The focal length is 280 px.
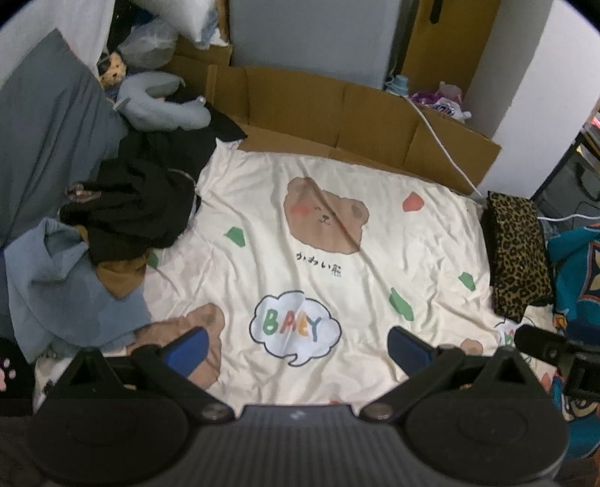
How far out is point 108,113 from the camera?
519 millimetres

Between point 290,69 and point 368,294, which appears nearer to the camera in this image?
point 368,294

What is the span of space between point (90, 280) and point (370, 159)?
778 mm

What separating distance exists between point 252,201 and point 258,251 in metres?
0.143

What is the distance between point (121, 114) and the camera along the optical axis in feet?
1.800

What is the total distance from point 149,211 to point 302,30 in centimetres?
59.8

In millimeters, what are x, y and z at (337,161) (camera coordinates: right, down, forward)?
(107, -282, 741)

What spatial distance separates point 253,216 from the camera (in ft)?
2.040

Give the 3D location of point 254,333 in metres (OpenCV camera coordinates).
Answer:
(-0.079, 0.127, 0.493)

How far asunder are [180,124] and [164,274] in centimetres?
38.5

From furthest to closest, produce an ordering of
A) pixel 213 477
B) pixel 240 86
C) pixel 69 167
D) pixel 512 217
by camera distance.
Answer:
pixel 240 86
pixel 512 217
pixel 69 167
pixel 213 477

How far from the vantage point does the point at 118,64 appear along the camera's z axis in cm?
52.0

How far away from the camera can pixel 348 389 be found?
0.443 meters

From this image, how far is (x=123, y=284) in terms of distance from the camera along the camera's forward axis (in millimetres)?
456

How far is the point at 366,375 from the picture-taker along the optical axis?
0.457 metres

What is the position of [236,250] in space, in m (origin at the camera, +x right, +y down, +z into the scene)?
(-0.130, -0.026, 0.579)

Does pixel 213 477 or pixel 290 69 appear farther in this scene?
pixel 290 69

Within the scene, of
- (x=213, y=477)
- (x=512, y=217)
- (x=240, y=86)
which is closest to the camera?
(x=213, y=477)

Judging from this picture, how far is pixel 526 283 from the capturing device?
524mm

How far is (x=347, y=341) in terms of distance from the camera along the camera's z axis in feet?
1.619

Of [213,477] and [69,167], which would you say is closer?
[213,477]

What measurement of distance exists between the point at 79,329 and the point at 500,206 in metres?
1.011

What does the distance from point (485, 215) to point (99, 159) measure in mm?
1027
